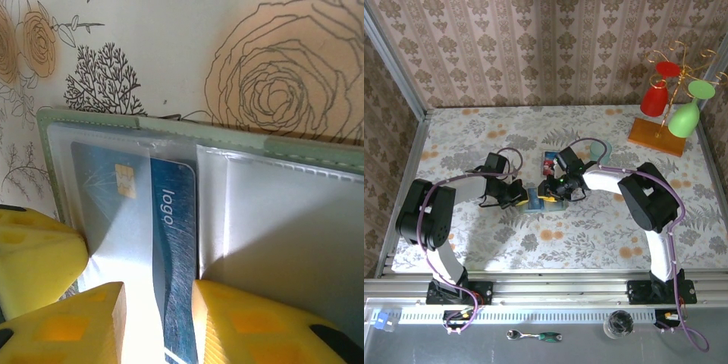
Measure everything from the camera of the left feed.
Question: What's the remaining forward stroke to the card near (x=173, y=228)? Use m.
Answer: 0.008

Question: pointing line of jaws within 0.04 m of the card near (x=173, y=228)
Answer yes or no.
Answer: Yes.

